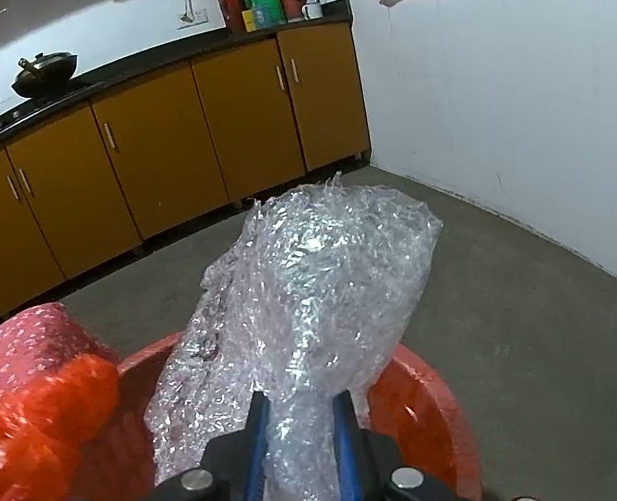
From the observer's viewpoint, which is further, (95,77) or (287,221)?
(95,77)

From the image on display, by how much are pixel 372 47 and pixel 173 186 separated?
103.4 cm

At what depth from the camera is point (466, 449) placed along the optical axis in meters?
0.188

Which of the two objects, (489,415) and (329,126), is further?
(329,126)

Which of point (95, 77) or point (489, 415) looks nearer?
point (489, 415)

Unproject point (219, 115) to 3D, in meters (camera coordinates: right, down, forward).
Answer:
(-0.355, -0.558, 1.545)

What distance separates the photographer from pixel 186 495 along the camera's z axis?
0.065 meters

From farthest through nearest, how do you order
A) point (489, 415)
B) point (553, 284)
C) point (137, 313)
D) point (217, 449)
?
point (137, 313) > point (553, 284) > point (489, 415) > point (217, 449)

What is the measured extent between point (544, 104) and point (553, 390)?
809mm

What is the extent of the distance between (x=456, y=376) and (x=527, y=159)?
763 millimetres

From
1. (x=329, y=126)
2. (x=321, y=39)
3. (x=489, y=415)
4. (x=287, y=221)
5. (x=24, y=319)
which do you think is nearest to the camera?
(x=287, y=221)

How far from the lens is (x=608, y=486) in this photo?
1.590 feet

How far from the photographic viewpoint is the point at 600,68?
75.9 cm

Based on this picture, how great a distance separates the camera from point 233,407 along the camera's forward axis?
0.439 ft

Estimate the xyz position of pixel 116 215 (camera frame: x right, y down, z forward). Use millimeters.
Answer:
(-775, -162, 1495)

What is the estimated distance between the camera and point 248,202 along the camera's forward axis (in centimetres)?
180.3

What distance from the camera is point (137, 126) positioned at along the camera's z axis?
1404 mm

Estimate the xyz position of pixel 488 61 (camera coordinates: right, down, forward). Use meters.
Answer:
(0.573, -0.629, 1.100)

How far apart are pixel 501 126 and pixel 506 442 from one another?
3.231 feet

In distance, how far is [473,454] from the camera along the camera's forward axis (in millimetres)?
184

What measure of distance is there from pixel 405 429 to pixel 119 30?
84.18 inches

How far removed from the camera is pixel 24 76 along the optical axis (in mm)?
1229
